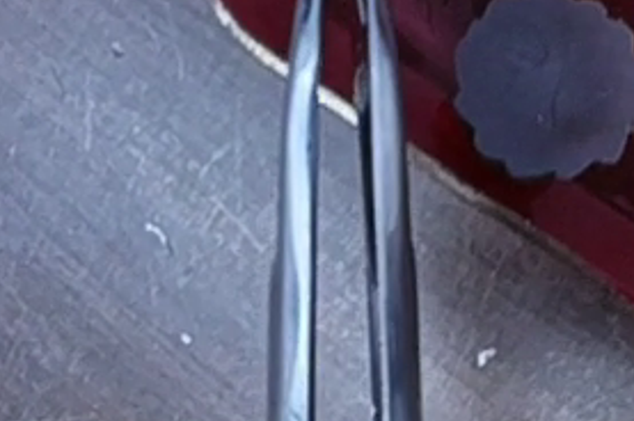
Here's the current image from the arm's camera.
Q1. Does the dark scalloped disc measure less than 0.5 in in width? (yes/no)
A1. No.

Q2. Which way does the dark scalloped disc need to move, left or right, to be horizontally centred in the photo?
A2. Left.

